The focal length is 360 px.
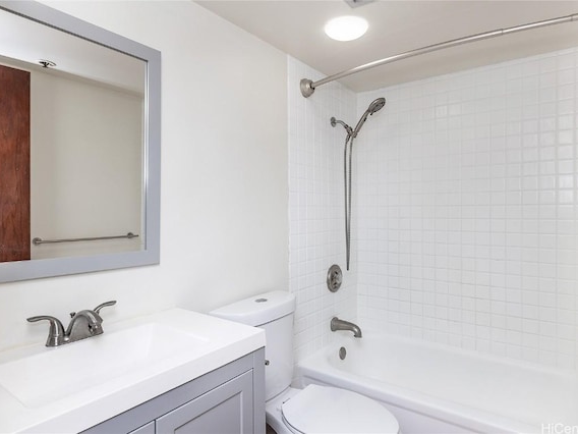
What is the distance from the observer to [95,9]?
4.04 feet

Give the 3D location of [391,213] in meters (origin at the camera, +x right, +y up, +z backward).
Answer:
(0.74, 0.03, -2.61)

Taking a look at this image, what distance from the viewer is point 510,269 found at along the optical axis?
2.16m

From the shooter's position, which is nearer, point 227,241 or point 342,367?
point 227,241

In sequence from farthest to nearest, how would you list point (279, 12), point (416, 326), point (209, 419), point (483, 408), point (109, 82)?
point (416, 326) → point (483, 408) → point (279, 12) → point (109, 82) → point (209, 419)

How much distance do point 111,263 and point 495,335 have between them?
2183 mm

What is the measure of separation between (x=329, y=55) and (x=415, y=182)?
1036 millimetres

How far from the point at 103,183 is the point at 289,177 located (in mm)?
1038

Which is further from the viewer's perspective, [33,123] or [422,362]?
[422,362]

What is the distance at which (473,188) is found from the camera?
2274 mm

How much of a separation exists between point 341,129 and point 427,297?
1308mm

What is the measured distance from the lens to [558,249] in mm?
2014

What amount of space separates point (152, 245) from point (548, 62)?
2.32 m

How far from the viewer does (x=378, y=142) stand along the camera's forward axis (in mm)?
2658

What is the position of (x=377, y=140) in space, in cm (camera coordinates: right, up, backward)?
(65, 57, -266)

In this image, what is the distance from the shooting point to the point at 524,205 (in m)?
2.10

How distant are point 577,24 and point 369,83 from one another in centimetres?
115

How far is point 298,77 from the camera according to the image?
85.1 inches

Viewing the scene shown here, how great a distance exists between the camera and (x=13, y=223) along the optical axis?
42.7 inches

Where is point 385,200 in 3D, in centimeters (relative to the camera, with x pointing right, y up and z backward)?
(70, 12, -264)

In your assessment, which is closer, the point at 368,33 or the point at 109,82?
the point at 109,82

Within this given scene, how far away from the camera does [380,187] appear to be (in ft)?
8.71

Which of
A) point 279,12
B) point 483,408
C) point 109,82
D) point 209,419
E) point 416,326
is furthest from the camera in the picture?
point 416,326
